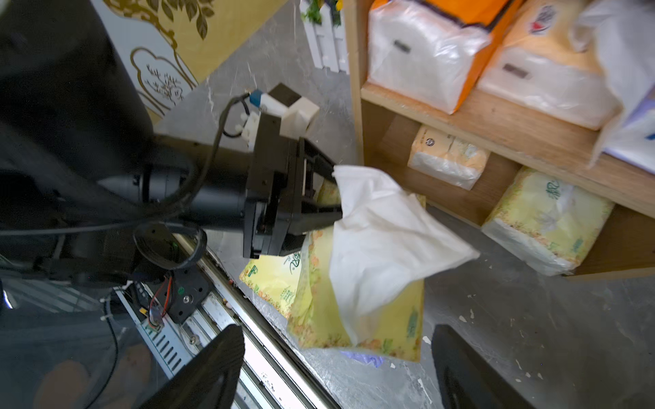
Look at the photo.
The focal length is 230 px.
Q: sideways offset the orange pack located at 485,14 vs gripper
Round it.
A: right by 4 inches
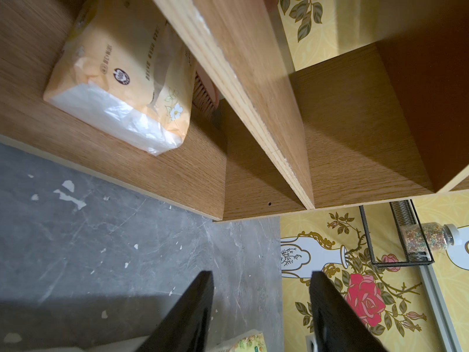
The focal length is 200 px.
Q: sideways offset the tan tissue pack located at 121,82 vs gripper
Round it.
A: left by 4 inches
